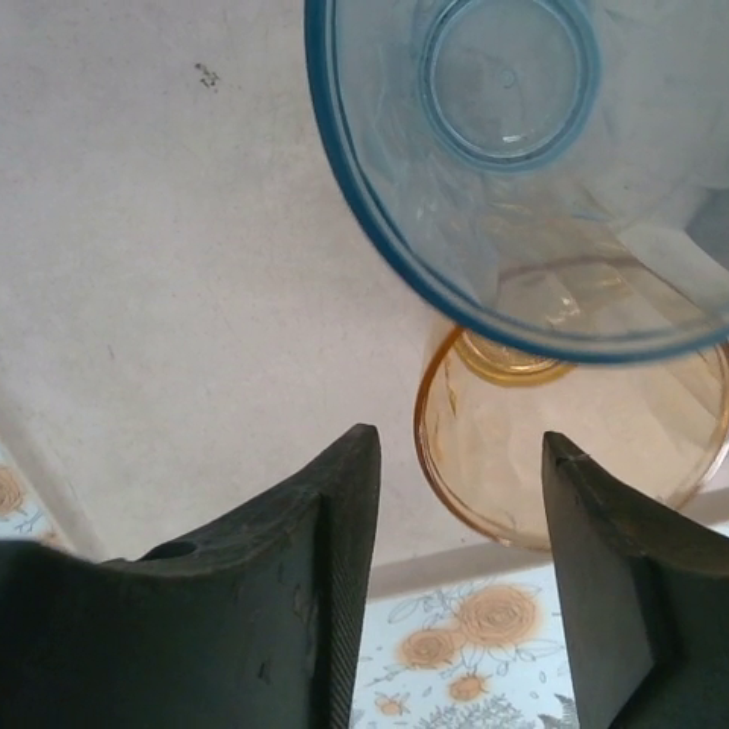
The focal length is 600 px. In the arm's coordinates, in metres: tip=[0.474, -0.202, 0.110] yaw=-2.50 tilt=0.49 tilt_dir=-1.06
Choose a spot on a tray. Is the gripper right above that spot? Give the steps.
Tray: pixel (142, 289)
Where the gripper would land: (445, 326)
Error right in the picture: about -0.114 m
Error up in the picture: about 0.018 m
Picture right, in the arm's axes = (cos(yaw), sin(yaw)) = (cos(-2.50), sin(-2.50)) = (-0.801, -0.598)
Picture up, in the arm's axes = (-sin(yaw), cos(yaw)) = (0.598, -0.801)
Move = error right * picture right + error up * picture up = -0.114 * (-0.801, -0.598) + 0.018 * (0.598, -0.801) = (0.102, 0.054) m
New position = tip + move = (0.474, -0.202) + (0.102, 0.054) = (0.576, -0.148) m
Length of the move = sqrt(0.102^2 + 0.054^2) = 0.115 m
Lined up (within 0.02 m)? 0.115 >= 0.02, so no
